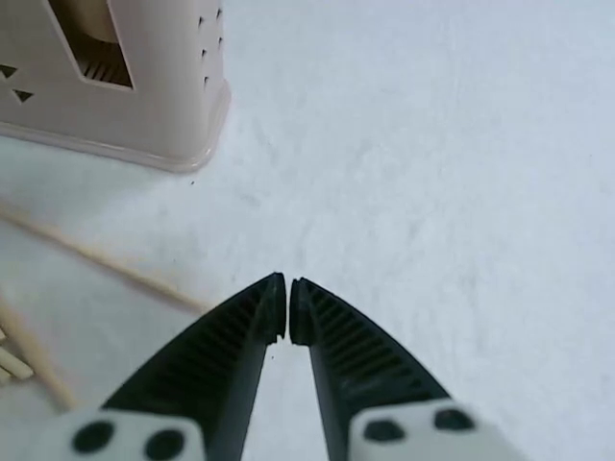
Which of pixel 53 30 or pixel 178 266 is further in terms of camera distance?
pixel 178 266

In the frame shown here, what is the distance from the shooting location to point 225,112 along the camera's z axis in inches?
10.21

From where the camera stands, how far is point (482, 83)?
306mm

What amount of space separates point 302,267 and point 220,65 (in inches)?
4.66

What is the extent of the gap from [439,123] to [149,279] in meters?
0.20

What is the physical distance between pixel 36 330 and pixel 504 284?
0.23m

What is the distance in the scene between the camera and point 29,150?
23.2cm

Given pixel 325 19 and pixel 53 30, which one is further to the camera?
pixel 325 19

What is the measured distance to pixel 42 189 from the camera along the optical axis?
22.4 cm

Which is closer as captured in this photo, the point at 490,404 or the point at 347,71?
the point at 490,404

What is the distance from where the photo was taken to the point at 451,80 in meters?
0.30

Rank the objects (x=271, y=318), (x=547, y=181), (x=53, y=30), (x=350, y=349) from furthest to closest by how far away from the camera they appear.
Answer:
(x=547, y=181), (x=53, y=30), (x=271, y=318), (x=350, y=349)

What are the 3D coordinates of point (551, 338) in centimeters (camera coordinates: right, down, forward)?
(12.5, 5.7, 23.2)

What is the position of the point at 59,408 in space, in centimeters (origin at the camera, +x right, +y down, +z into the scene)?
(-10.9, 7.5, 18.4)

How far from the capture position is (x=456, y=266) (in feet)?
0.79

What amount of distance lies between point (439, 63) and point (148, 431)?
0.30 m

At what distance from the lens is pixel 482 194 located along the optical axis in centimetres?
26.5

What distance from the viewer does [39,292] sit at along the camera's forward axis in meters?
0.20

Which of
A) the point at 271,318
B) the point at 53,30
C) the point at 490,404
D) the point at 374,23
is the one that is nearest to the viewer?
the point at 271,318

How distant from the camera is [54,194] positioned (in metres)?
0.22

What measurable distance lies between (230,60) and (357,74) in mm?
84

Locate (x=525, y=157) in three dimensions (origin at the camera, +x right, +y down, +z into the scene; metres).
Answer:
(0.136, -0.048, 0.282)

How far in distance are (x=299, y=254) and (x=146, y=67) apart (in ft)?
0.37
